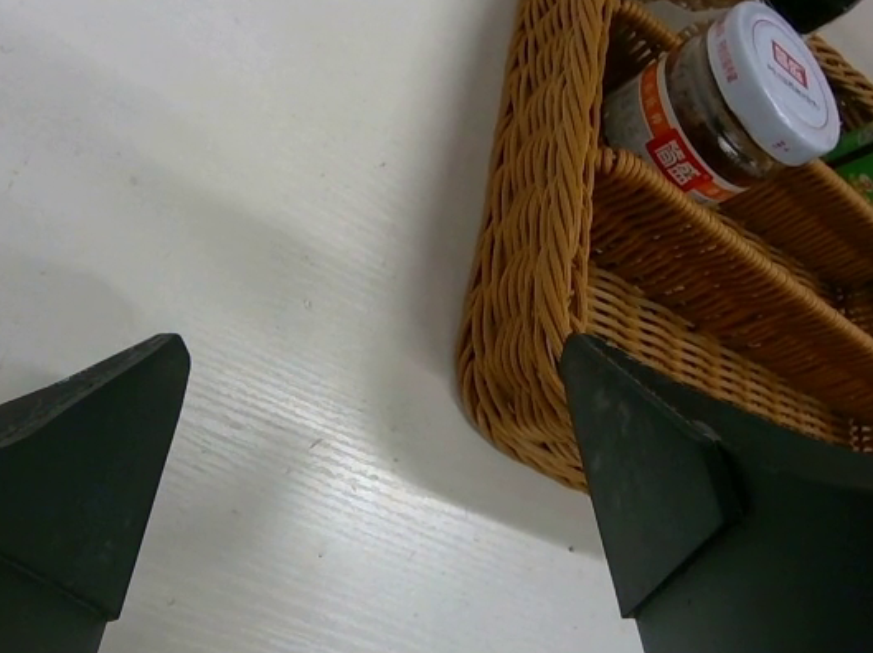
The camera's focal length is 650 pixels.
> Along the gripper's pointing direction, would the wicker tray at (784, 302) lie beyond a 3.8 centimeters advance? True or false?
True
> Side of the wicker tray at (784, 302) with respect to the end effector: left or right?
Going by the photo, right.
